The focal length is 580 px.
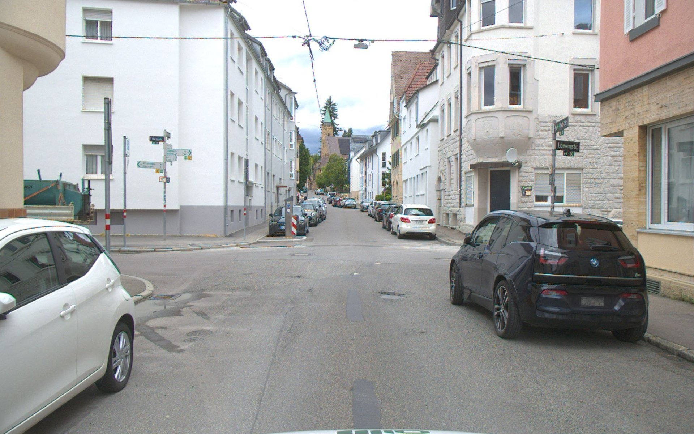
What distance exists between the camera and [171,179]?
25604 millimetres

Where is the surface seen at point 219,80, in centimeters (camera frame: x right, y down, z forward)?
(-593, -565, 2608)

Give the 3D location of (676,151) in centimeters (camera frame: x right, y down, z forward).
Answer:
(614, -112, 1107)

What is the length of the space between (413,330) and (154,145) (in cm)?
2054

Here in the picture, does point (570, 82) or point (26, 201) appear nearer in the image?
point (26, 201)

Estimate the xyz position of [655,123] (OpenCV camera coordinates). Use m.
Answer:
(5.92, -1.68, 11.42)

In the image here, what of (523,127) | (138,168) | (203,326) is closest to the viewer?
(203,326)

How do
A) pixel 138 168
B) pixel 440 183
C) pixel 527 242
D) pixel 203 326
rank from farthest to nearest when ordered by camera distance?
pixel 440 183, pixel 138 168, pixel 203 326, pixel 527 242

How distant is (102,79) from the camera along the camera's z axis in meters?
25.1

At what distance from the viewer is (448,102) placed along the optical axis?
34.1 metres

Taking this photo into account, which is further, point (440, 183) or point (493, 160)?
point (440, 183)

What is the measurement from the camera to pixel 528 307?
6892 millimetres

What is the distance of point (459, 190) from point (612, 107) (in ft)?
58.6

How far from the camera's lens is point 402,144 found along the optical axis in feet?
186

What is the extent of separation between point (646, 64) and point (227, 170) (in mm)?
18982

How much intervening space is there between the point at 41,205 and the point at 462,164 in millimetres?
19563

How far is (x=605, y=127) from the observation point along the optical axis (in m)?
13.3

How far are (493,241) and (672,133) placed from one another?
5.06 metres

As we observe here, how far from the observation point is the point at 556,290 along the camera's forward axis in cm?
677

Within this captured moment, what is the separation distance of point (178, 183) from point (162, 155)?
1.33 meters

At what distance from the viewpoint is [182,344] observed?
688 centimetres

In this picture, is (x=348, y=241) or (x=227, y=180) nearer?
(x=348, y=241)

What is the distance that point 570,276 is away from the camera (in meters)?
6.78
